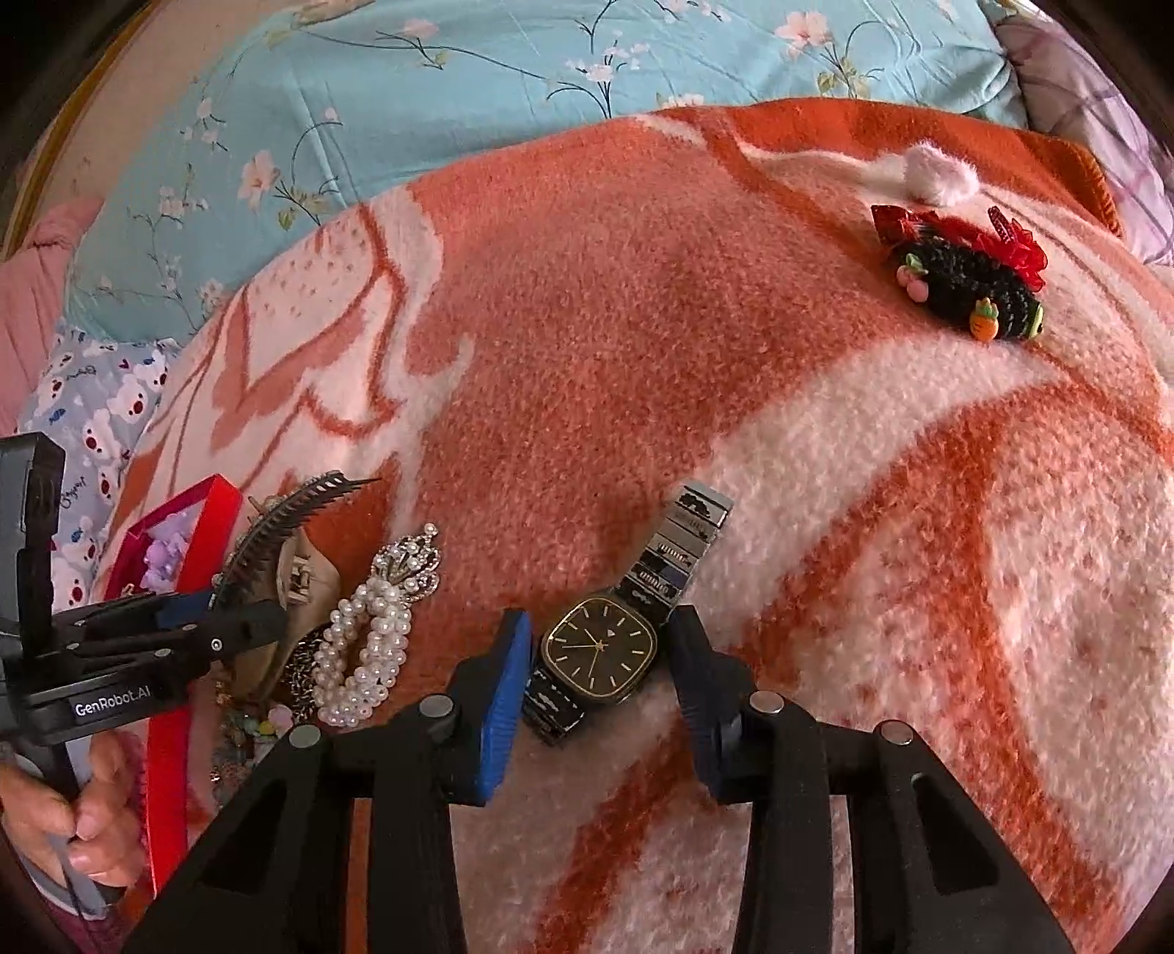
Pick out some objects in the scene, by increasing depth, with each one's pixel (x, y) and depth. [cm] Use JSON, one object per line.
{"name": "black metal wristwatch", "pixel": [601, 650], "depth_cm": 11.3}
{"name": "white pearl bracelet", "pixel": [403, 572], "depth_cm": 16.2}
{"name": "black hair comb", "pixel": [258, 550], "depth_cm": 17.4}

